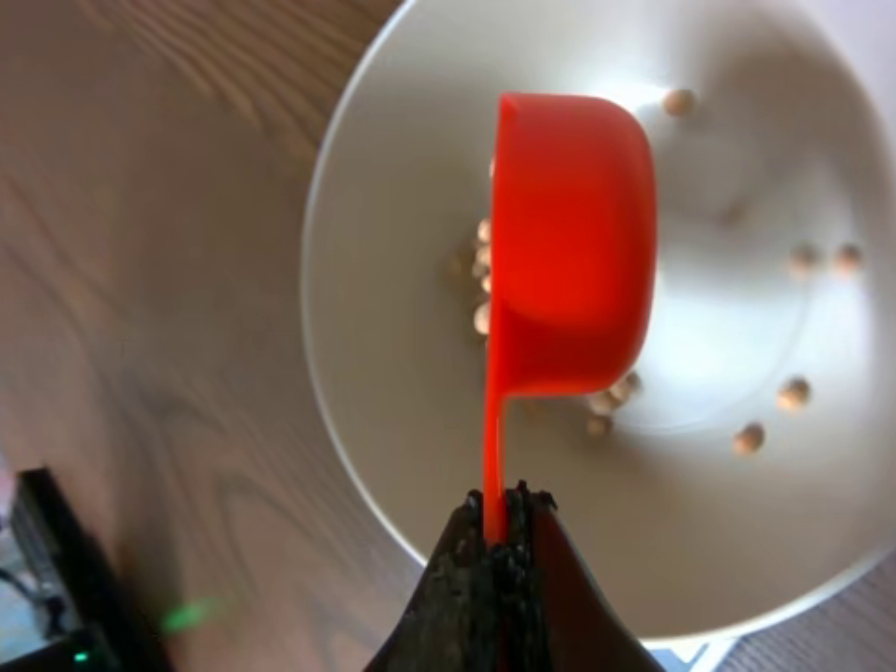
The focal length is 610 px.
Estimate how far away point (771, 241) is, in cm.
17.0
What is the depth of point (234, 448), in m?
0.383
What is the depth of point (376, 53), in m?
0.166
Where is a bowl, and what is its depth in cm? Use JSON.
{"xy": [846, 232], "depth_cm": 15.4}
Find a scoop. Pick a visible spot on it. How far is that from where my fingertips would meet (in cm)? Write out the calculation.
Where the fingertips would meet: pixel (484, 555), depth ~ 9.5 cm
Scoop: pixel (575, 187), depth ~ 9.9 cm
Ahead = object depth - fingertip depth = 9.9 - 9.5 = 0.4 cm
Right of the fingertips ~ 1.5 cm
Down from the fingertips ~ -5.9 cm
Distance = sqrt(ahead**2 + right**2 + down**2) = sqrt(0.4**2 + 1.5**2 + (-5.9)**2) = 6.1 cm
